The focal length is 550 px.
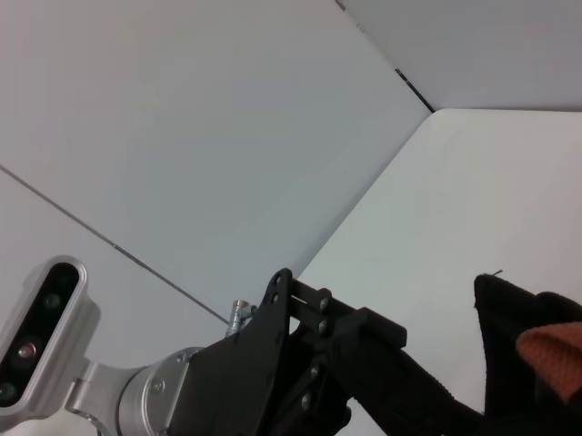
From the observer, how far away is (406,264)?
1.925 feet

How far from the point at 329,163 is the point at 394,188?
0.095 metres

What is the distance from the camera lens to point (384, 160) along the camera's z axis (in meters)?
0.765

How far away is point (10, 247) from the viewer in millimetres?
623

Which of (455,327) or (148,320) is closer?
(455,327)

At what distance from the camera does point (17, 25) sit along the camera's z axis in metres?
0.575

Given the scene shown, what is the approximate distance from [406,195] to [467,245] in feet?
0.486

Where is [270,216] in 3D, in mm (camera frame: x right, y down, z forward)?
(-35, -4, 728)

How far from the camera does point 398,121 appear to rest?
29.94 inches

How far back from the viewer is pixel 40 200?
624 millimetres

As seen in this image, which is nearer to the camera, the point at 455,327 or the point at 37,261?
the point at 455,327

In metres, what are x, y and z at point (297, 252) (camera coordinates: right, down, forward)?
(0.001, 0.045, 0.753)

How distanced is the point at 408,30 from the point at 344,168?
0.636 feet

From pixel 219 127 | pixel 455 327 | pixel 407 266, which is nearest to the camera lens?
pixel 455 327

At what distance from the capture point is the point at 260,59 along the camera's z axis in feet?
2.221

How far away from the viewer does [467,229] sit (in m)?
0.552

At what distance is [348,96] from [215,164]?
7.86 inches

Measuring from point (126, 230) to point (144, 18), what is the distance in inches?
9.63

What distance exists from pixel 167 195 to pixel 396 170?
29.7 centimetres

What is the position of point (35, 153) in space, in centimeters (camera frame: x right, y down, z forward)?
(-28.8, -7.3, 61.1)

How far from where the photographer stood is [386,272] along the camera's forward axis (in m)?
0.604

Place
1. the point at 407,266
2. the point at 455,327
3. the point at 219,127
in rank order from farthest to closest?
the point at 219,127 > the point at 407,266 > the point at 455,327

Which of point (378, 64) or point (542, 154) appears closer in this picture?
point (542, 154)
